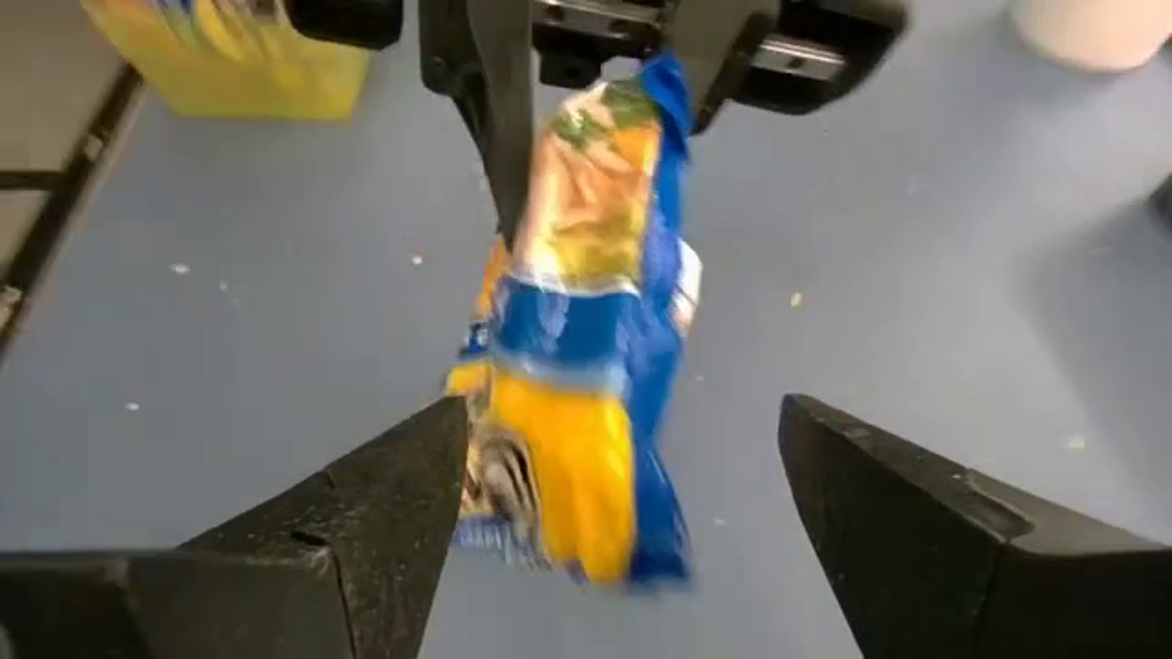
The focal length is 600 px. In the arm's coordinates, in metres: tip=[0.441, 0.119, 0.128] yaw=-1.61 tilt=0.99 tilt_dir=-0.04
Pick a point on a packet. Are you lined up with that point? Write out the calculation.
Packet: pixel (586, 330)
Going straight down, the gripper lands at: (634, 459)
Gap right in the image: about -0.010 m
Gap up in the image: about 0.020 m
Image right, in the arm's axes = (cos(yaw), sin(yaw)) = (cos(-1.61), sin(-1.61)) = (-0.039, -0.999)
Image up, in the arm's axes = (-sin(yaw), cos(yaw)) = (0.999, -0.039)
Move = gap right * image right + gap up * image up = -0.010 * (-0.039, -0.999) + 0.020 * (0.999, -0.039) = (0.020, 0.009) m
New position = tip + move = (0.441, 0.119) + (0.020, 0.009) = (0.461, 0.128) m
Length of the move = sqrt(0.020^2 + 0.009^2) = 0.022 m
Lined up (within 0.02 m)? 0.022 >= 0.02, so no
